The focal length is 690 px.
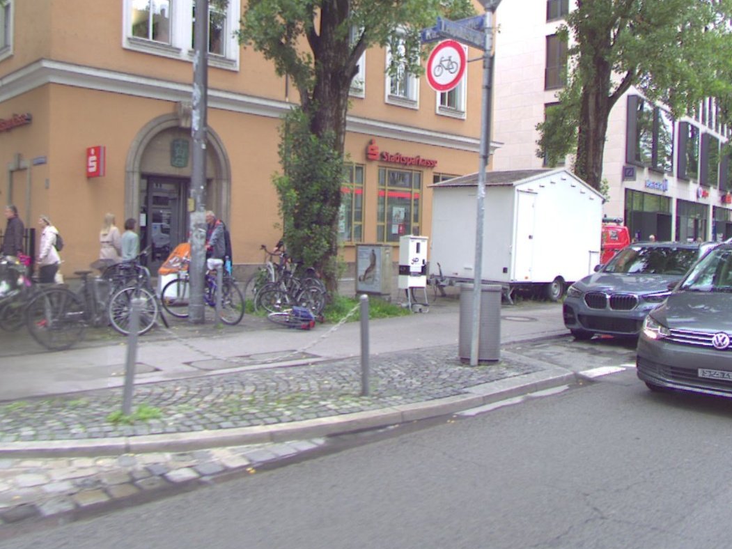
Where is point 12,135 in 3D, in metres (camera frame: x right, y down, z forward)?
(-8.80, -3.32, 16.26)

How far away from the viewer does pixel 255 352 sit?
332 inches

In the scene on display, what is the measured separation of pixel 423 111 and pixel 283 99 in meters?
6.61

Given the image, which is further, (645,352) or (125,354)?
(125,354)

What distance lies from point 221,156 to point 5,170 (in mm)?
5468

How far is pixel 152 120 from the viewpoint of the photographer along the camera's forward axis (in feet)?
53.6

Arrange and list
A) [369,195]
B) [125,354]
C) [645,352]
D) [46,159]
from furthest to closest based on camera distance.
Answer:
[369,195] → [46,159] → [125,354] → [645,352]

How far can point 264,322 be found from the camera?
1079 cm

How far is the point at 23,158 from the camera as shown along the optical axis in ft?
51.3

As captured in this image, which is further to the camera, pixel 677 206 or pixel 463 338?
pixel 677 206

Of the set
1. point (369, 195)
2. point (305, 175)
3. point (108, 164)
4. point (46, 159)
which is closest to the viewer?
point (305, 175)

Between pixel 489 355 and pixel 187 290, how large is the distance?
5345 millimetres

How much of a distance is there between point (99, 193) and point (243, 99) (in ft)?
15.5

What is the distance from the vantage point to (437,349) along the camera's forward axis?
9107 mm

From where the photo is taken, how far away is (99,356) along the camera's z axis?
7.64m

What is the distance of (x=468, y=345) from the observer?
8130 millimetres

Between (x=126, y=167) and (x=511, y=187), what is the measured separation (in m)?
8.94

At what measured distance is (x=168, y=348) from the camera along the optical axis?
835cm

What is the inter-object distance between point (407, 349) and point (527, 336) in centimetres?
270

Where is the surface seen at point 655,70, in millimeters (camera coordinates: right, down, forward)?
(6415, -4424, 16075)

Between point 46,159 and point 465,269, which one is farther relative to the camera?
point 465,269

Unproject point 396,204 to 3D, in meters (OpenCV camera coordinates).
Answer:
(1.02, -2.35, 24.36)

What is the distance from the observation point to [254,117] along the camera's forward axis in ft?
61.0
